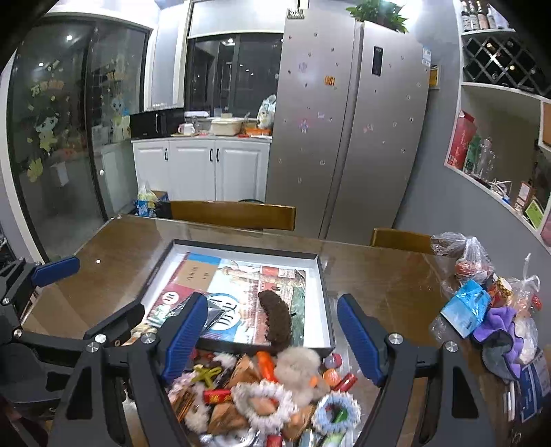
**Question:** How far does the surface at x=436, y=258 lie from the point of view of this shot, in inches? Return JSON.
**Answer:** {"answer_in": 20.3}

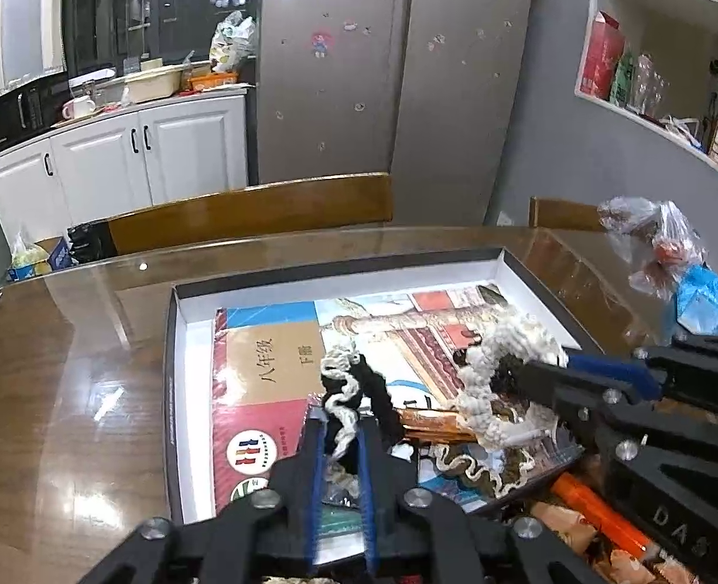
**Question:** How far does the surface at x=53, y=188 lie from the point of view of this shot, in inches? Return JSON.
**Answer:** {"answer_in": 43.9}

